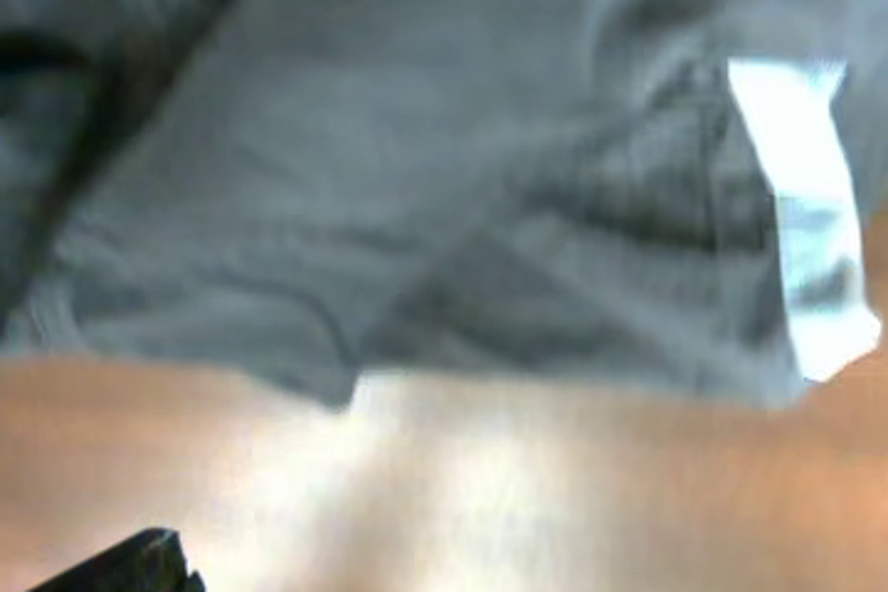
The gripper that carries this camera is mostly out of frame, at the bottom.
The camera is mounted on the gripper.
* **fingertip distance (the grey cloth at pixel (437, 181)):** 213 mm
